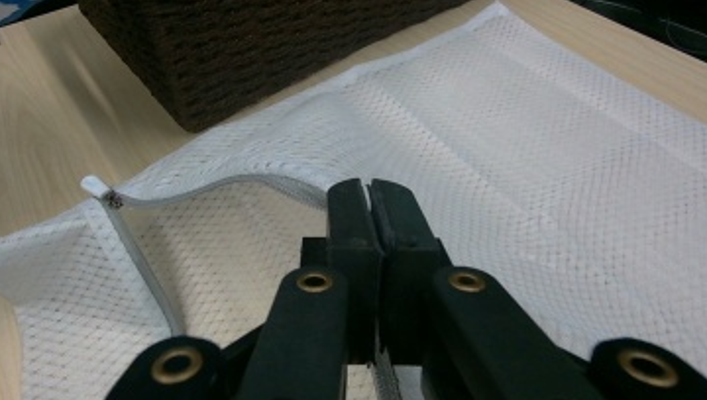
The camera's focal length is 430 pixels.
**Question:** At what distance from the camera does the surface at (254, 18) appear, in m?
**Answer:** I'd say 0.298 m.

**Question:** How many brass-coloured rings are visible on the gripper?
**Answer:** Four rings

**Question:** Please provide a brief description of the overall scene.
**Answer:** A black gripper extends over a white mesh item with an open zipper, which is spread across a light wood-patterned surface. A dark brown woven container stands behind it, near the top of the view.

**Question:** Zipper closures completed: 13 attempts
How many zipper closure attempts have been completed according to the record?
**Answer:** 13 attempts

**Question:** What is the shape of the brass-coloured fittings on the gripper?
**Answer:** Round, ring-shaped

